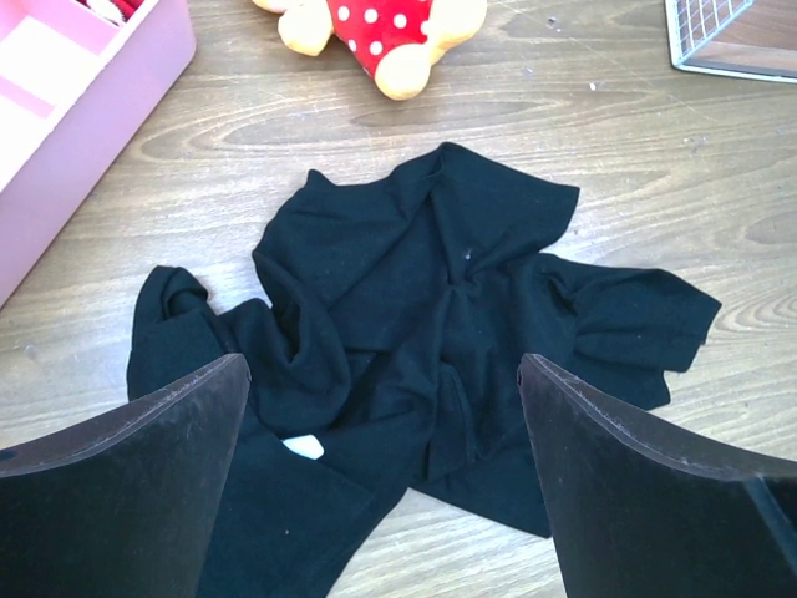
Sideways direction to move the gripper toward the black garment near (411, 283)?
A. right
B. left
-> A
Would advancing the gripper 40 cm along its pointing direction carry the fingertips beyond the point level with the black garment near (411, 283)?
A. No
B. Yes
-> B
Direction in the image for moving the yellow plush doll to the black garment near (411, 283)? Choose up or down.
A. up
B. down
-> B
